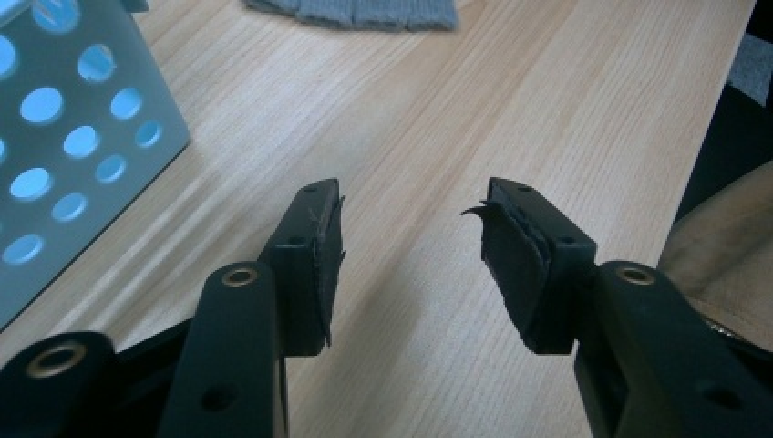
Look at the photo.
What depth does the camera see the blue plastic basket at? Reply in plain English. Relative to the camera, the blue plastic basket sits at a depth of 10.0 centimeters.
